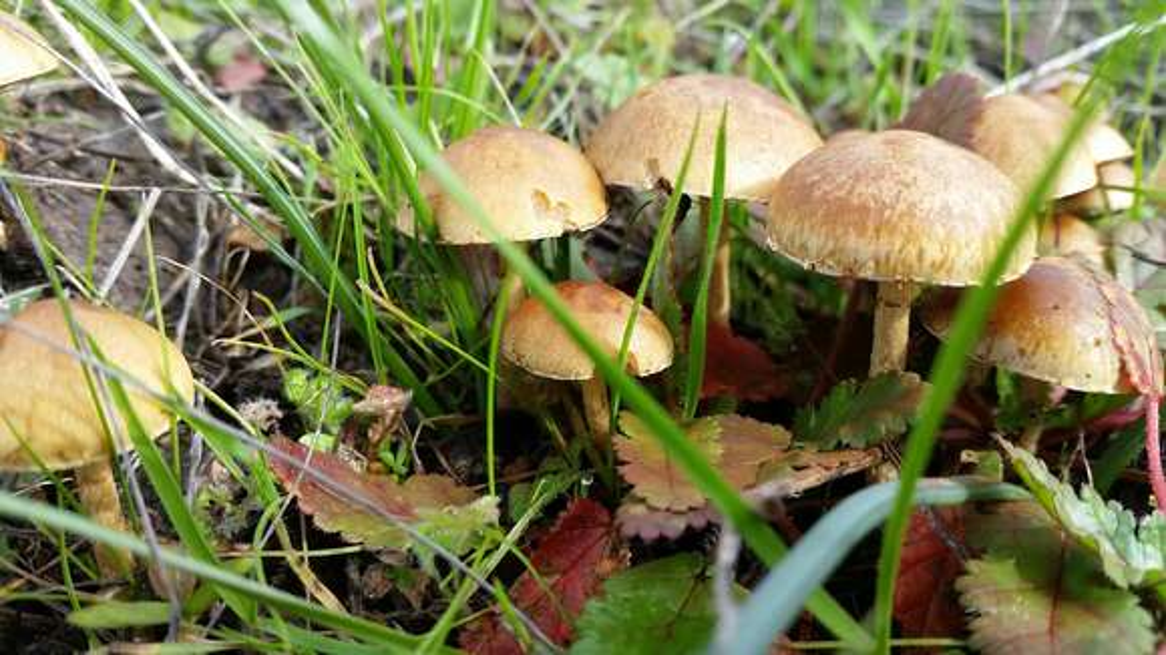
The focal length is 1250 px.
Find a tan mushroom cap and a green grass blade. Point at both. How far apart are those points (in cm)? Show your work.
Tan mushroom cap: at (895, 211), depth ~ 18.9 cm
Green grass blade: at (704, 276), depth ~ 20.2 cm
Offset in the image plane ~ 2.9 cm
Depth offset = 20.2 - 18.9 = 1.3 cm
Total distance = sqrt(offset in the image plane**2 + depth offset**2) = sqrt(2.9**2 + 1.3**2) = 3.2 cm
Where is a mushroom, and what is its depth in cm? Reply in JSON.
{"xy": [668, 139], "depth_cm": 21.9}
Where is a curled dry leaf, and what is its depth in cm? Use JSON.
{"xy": [384, 495], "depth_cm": 20.2}
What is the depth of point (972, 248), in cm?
18.8
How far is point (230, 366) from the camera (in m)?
0.242
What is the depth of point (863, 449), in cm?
20.2
